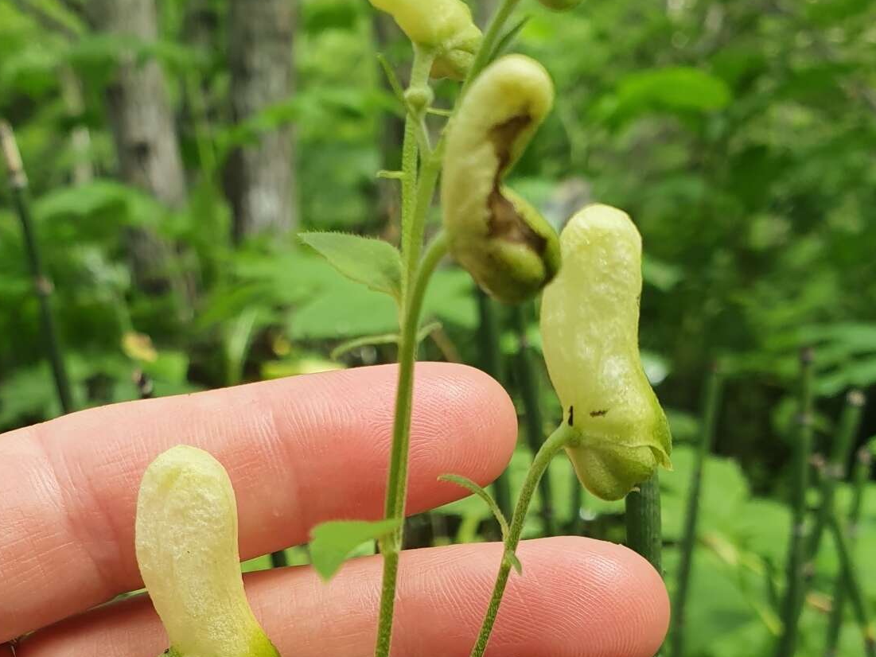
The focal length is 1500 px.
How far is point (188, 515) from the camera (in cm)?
14.6
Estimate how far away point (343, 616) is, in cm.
17.8
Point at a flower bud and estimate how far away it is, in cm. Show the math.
Position in the image: (602, 356)
Opposite edges: (589, 206), (618, 499)
Size in the image = √((618 − 589)² + (499 − 206)²) = 294 px
Real size ≈ 2.7 cm
Distance from the camera = focal length × real size ÷ size in the image = 1500 × 2.7 ÷ 294 = 13.8 cm
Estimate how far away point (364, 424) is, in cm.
17.8
